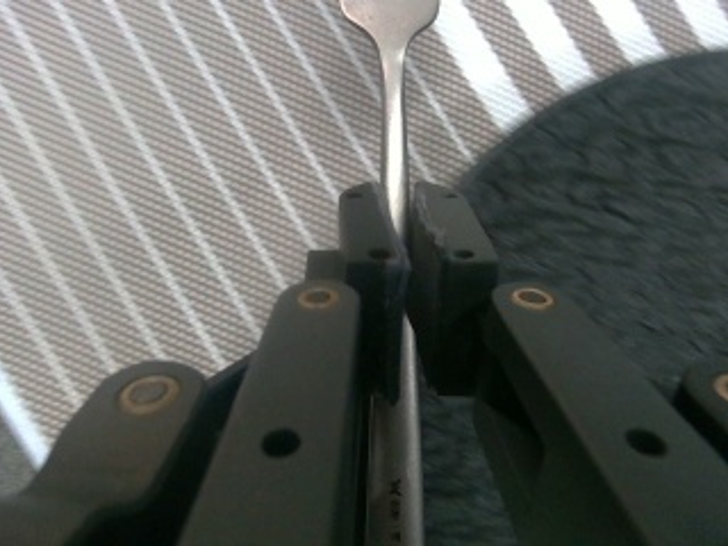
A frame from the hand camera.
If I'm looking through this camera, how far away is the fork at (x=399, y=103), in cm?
11.9 centimeters

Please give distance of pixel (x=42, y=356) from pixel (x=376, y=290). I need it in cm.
9.5 centimeters

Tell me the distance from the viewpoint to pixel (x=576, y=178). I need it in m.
0.120 meters

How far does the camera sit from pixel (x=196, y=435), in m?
0.060 meters

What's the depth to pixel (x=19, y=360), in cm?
12.3 centimeters

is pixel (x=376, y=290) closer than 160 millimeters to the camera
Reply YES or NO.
YES

